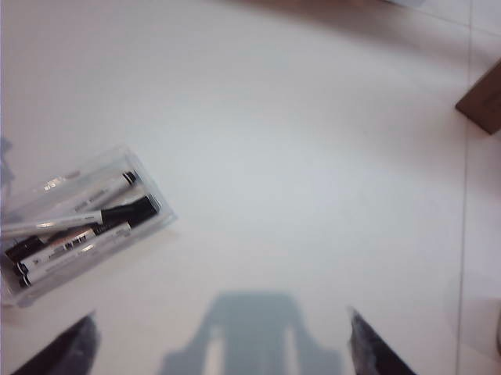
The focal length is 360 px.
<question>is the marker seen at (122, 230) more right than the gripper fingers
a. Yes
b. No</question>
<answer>b. No</answer>
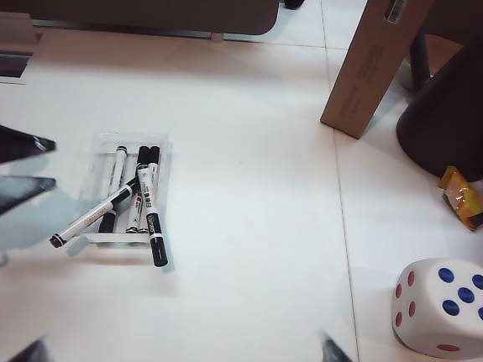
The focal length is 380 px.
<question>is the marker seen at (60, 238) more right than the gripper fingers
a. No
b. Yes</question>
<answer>a. No</answer>
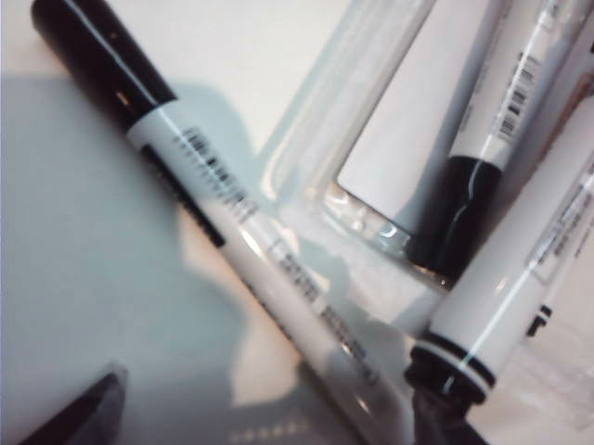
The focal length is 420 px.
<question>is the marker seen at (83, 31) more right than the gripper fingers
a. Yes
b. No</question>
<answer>b. No</answer>
